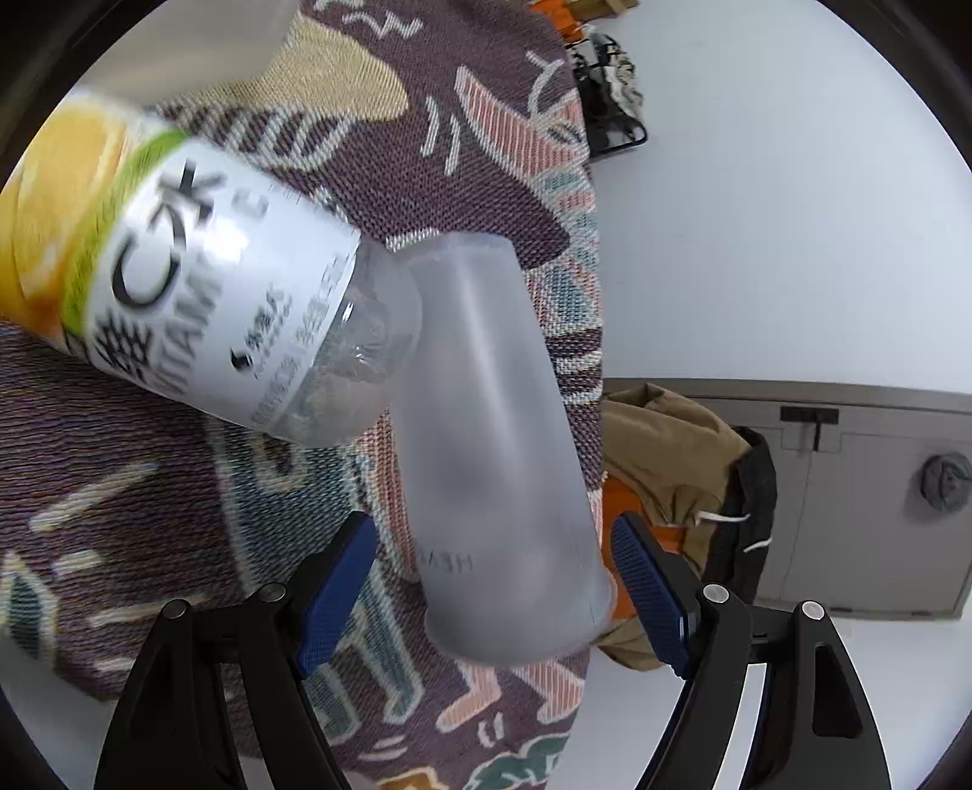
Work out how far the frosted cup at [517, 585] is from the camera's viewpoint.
4.5 inches
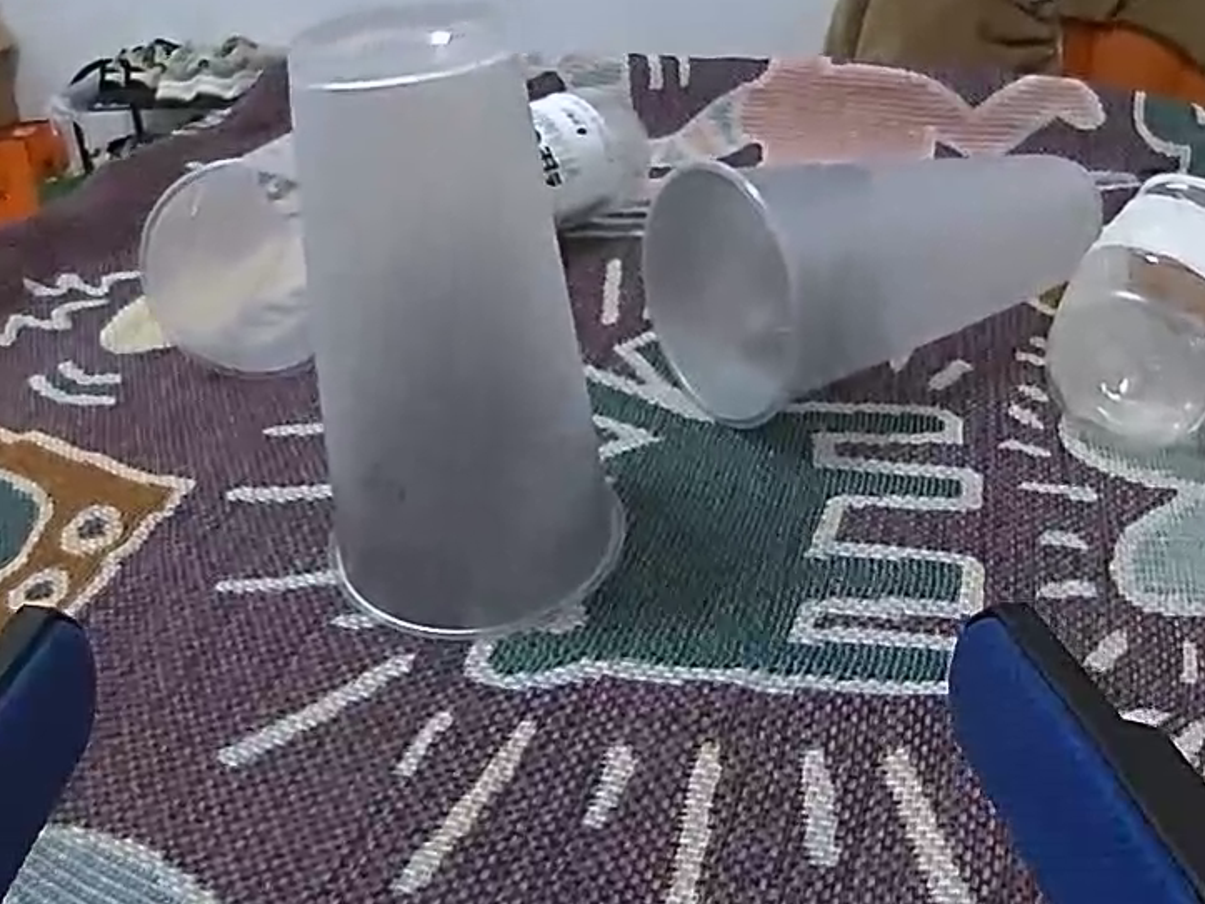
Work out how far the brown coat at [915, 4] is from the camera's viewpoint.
40.5 inches
